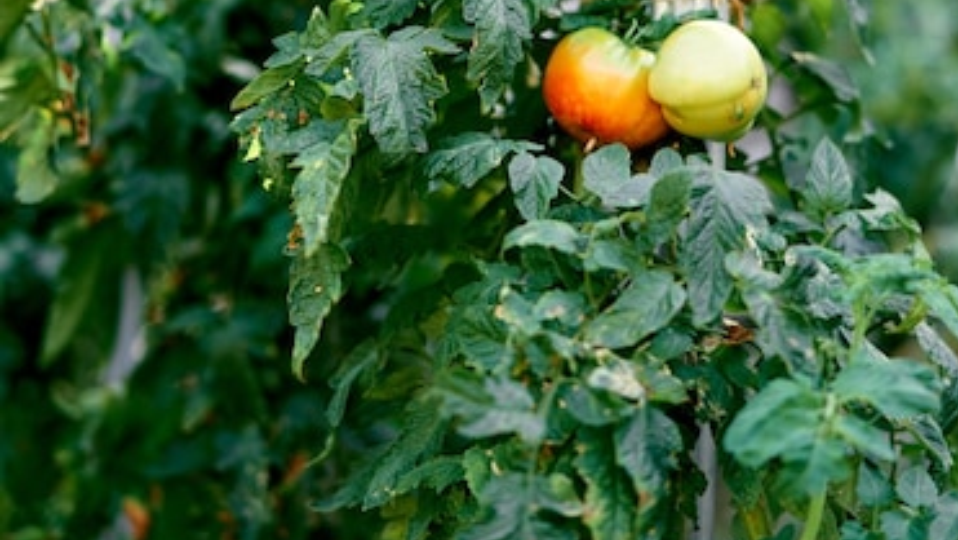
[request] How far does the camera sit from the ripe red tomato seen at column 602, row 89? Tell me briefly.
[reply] 1.5 meters.
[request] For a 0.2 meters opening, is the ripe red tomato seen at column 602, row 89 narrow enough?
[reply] yes
